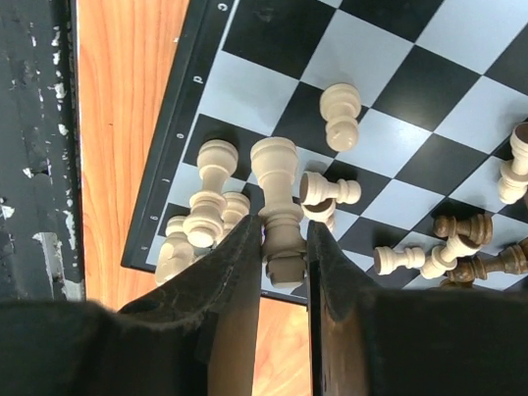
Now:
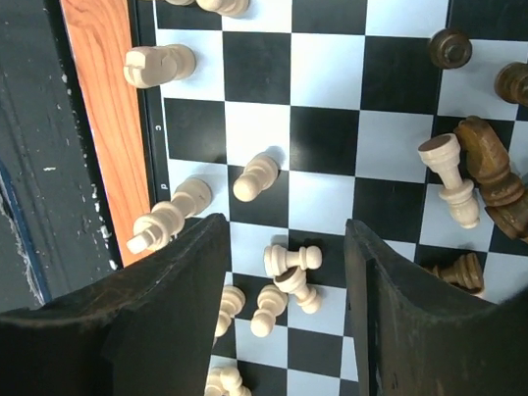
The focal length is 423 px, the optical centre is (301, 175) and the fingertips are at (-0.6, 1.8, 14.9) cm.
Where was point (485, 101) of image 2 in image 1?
out of view
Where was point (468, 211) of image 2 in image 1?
[518, 193]
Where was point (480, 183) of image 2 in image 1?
out of view
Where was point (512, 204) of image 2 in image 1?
out of view
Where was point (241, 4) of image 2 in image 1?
out of view
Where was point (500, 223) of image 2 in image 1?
out of view
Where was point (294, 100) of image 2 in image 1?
[422, 40]
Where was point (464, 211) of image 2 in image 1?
[515, 192]
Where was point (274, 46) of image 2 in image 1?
out of view
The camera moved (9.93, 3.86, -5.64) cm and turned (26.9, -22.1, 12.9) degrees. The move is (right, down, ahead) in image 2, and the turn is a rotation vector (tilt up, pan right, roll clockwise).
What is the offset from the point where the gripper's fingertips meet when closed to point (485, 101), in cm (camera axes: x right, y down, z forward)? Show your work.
Same point in image 1: out of view, so can't triangulate
Depth ~ 17.5 cm
Right of the camera = (x - centre x) * depth / focal length = (485 - 301) * 17.5 / 423 = 7.6 cm
Down from the camera = (y - centre y) * depth / focal length = (101 - 175) * 17.5 / 423 = -3.1 cm
From the fingertips = (right, down, depth) - fingertips = (7.6, -3.1, 17.5) - (-0.6, 1.8, 14.9) = (8.2, -4.9, 2.6) cm
Between the fingers? no
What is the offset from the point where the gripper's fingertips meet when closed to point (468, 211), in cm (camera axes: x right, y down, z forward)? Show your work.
Same point in image 1: (518, 193)
Lens distortion: small
Without the rotation = (518, 193) rotated by (-26.9, 22.1, -12.9) degrees = (879, 359)
Disparity in x = 879 - 468 = 411 px
Pixels from centre = 879 - 301 = 578 px
Depth = (focal length * move right - pixels from centre * move ahead) / disparity = (423 * 9.93 - 578 * (-5.64)) / 411 = (4200.39 - (-3259.92)) / 411 = 7460.31 / 411 = 18.2 cm
Right of the camera = (x - centre x) * depth / focal length = (468 - 301) * 18.2 / 423 = 7.2 cm
Down from the camera = (y - centre y) * depth / focal length = (211 - 175) * 18.2 / 423 = 1.5 cm
From the fingertips = (right, down, depth) - fingertips = (7.2, 1.5, 18.2) - (-0.6, 1.8, 14.9) = (7.8, -0.3, 3.3) cm
Between the fingers? no
